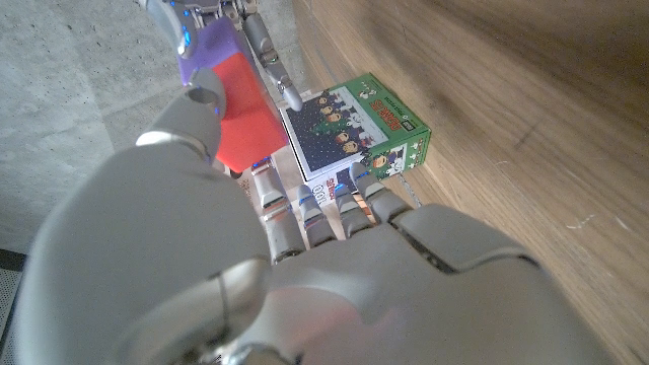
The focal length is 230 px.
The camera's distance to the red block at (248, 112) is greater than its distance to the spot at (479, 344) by 76 millimetres.
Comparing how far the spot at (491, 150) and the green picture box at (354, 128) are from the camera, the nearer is the spot at (491, 150).
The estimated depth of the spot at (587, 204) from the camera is 137 millimetres.
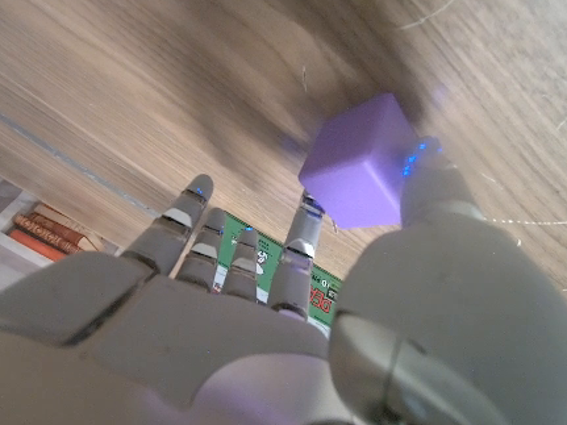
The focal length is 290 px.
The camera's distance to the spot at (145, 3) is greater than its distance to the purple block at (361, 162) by 40 millimetres.
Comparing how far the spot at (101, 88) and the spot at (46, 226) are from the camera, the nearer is the spot at (101, 88).
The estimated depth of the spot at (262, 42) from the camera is 145 millimetres.
